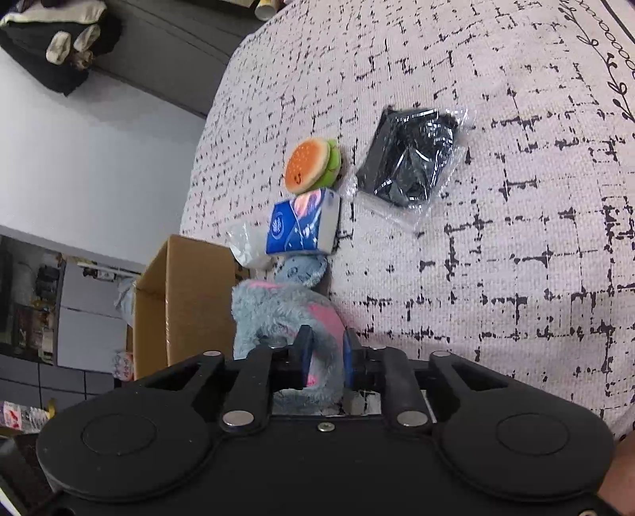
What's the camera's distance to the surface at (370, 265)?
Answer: approx. 204 mm
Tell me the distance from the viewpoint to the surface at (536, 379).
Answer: approx. 119 mm
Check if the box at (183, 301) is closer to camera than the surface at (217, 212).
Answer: yes
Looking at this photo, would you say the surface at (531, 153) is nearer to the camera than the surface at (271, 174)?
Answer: yes
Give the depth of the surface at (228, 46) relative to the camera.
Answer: approx. 1014 mm
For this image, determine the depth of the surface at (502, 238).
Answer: approx. 146 mm
